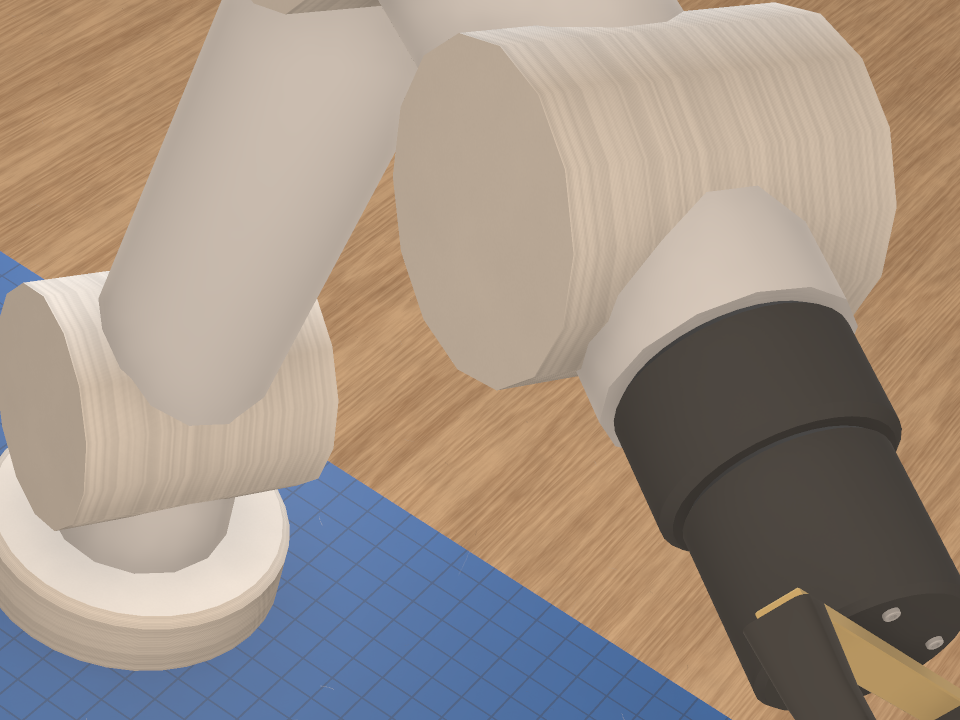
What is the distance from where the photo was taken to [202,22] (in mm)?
2945

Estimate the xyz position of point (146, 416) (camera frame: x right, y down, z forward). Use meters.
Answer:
(-0.136, 0.023, 1.038)

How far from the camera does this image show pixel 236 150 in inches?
35.91

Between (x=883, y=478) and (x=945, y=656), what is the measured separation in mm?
1795

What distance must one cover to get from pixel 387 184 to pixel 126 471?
176.8 cm

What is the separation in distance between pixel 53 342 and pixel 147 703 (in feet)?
0.563

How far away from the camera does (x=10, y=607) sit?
111.5cm

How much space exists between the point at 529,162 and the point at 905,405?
204.4 cm

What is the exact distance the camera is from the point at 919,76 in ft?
10.575

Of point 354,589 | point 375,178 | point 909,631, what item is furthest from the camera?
point 354,589

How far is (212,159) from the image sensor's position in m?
0.922

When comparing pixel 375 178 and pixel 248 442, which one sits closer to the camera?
pixel 375 178

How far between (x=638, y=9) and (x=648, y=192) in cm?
7.3

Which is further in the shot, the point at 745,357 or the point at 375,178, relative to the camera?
the point at 375,178

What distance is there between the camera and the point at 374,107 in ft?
2.903

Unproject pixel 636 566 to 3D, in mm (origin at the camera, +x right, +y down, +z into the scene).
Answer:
(149, 197, 2432)

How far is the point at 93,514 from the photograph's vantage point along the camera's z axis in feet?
3.461

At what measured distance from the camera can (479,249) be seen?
0.752 meters

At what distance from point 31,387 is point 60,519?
5.7 centimetres

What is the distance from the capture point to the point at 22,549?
1109mm

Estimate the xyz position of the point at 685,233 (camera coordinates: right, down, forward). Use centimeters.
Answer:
(5.8, -3.6, 72.1)

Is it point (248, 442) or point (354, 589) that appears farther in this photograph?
point (354, 589)

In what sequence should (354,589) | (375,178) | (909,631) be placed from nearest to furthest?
(909,631) → (375,178) → (354,589)
